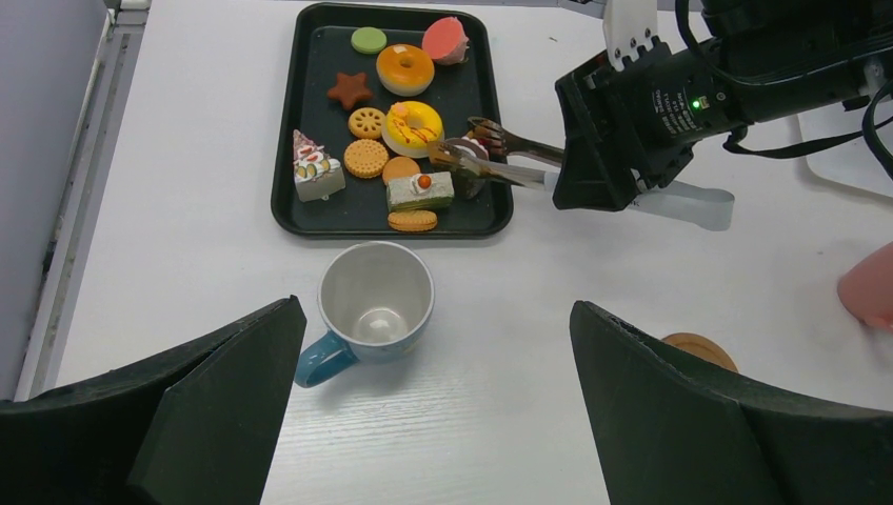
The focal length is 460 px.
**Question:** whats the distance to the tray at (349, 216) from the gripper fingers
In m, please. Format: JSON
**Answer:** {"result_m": 0.336}

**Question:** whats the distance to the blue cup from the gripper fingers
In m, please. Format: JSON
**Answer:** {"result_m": 0.240}

